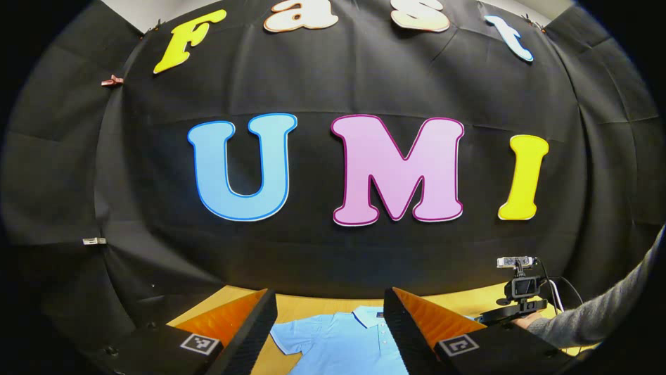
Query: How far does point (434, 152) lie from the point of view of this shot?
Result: 530 mm.
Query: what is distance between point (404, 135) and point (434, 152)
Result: 93 mm.
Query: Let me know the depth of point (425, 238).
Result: 586 mm.
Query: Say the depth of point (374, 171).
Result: 556 mm.
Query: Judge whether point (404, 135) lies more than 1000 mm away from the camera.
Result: No.
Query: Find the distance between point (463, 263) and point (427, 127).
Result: 482 mm.
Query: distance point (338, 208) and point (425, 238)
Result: 268 mm.
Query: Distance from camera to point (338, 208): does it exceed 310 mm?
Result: Yes.
